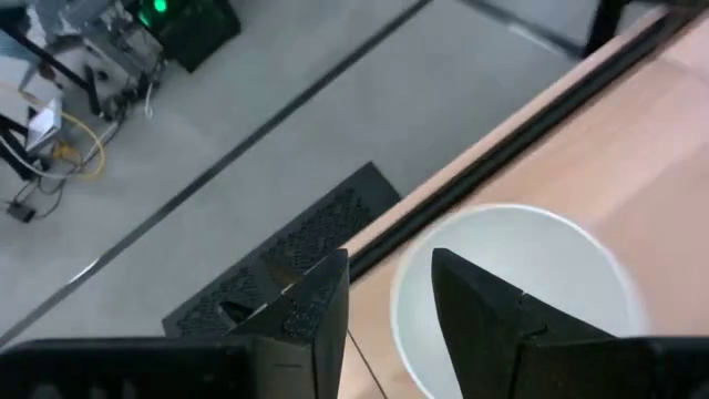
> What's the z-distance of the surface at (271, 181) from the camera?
1.77 meters
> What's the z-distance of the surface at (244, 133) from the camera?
2.02 meters
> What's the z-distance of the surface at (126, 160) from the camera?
2.32 meters
